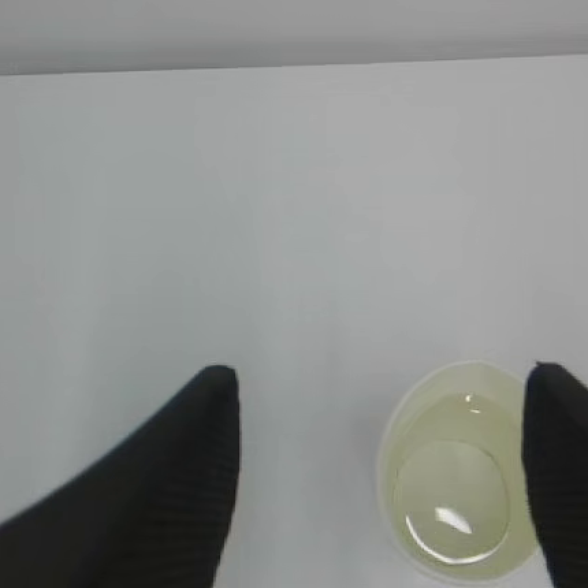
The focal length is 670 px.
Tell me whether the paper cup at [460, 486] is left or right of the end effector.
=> right
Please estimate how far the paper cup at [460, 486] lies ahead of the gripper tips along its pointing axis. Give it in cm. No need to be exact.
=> 16 centimeters
